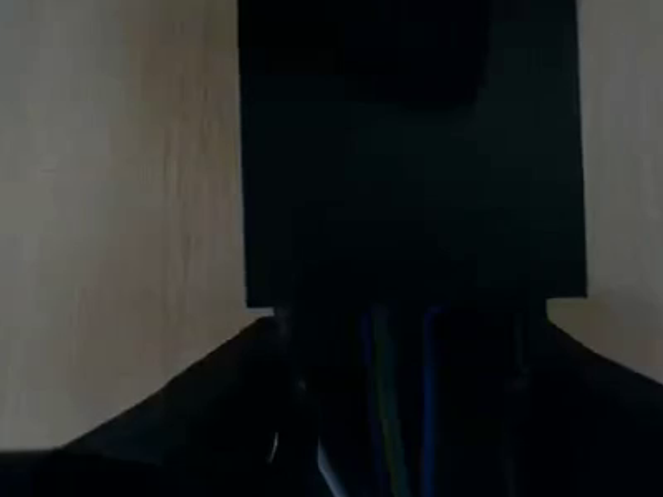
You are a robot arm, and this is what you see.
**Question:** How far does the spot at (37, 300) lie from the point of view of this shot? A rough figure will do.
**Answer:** 13cm

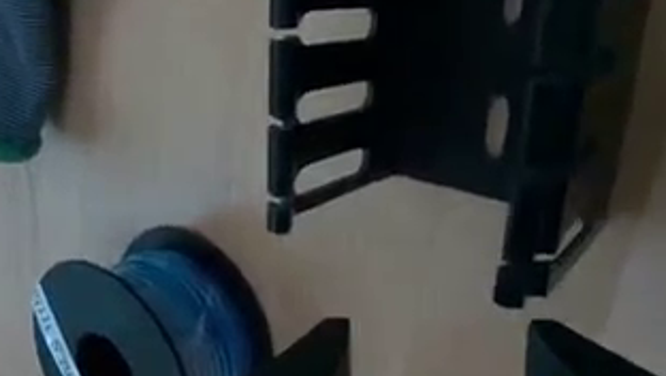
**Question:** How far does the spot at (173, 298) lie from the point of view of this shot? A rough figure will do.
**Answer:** 19cm

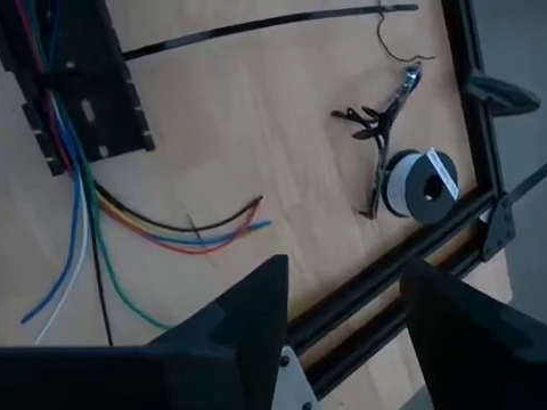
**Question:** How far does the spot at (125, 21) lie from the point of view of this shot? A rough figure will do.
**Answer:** 24cm

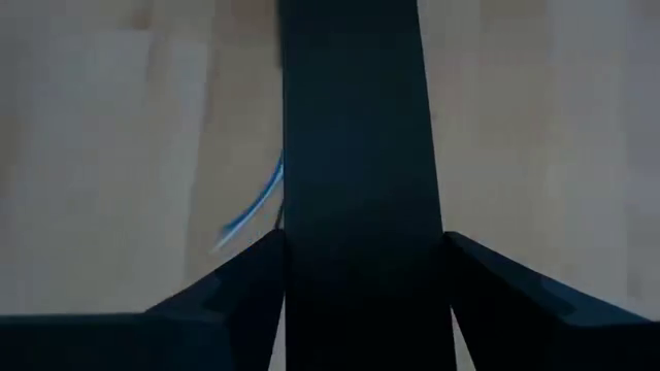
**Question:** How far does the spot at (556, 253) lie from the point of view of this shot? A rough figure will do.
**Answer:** 21cm

